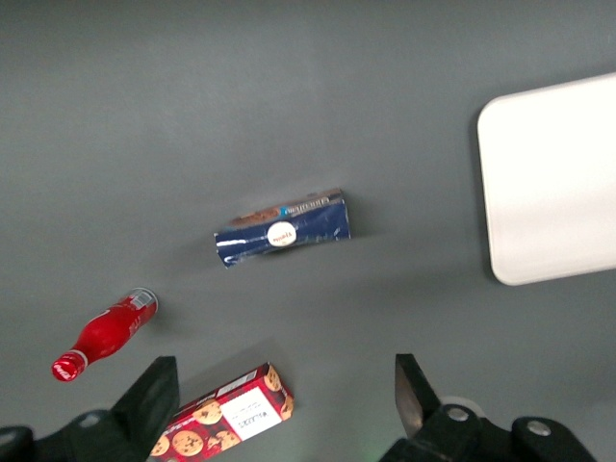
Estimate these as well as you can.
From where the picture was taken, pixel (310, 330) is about 51.8 cm away.
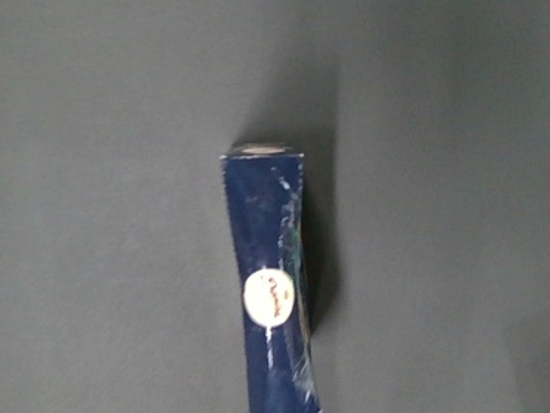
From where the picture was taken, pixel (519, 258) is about 36.2 cm away.
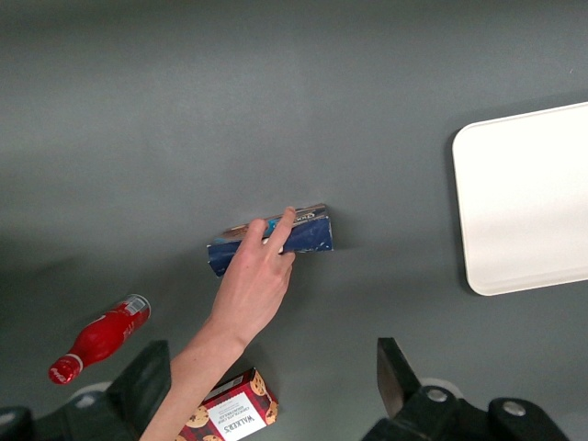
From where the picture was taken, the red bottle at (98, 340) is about 43.5 cm away.
